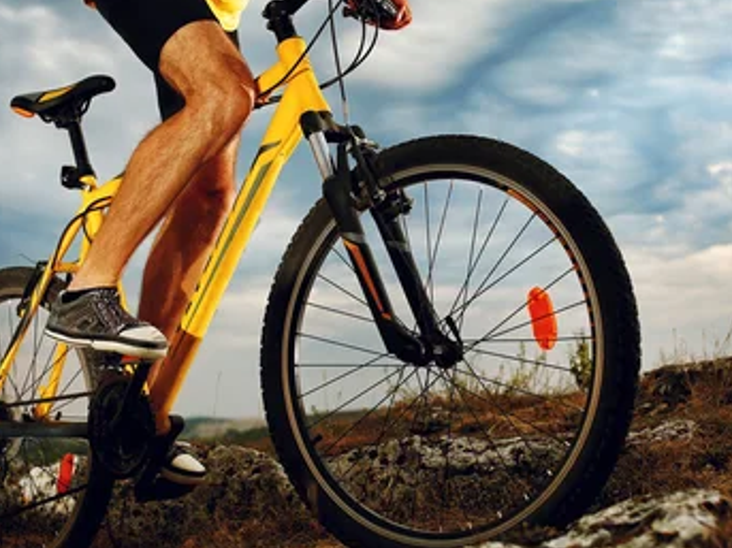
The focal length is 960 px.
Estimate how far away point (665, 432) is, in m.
4.531
